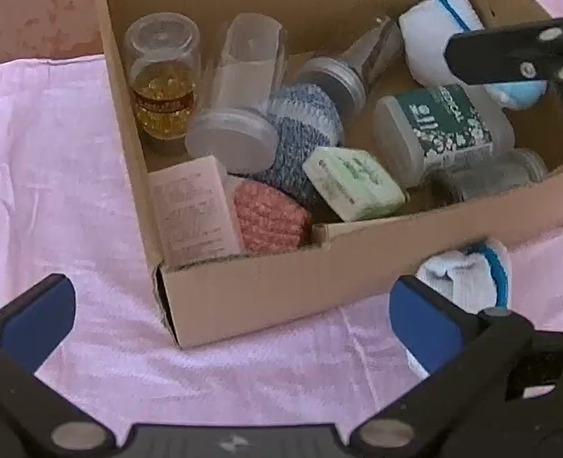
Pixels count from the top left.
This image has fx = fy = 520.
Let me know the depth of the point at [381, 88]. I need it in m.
roughly 0.393m

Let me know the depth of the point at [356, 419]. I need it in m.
roughly 0.272m

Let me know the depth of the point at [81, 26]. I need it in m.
roughly 0.413m

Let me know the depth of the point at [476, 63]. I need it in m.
roughly 0.154m

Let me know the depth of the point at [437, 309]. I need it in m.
roughly 0.120m

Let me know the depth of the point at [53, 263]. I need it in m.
roughly 0.297m

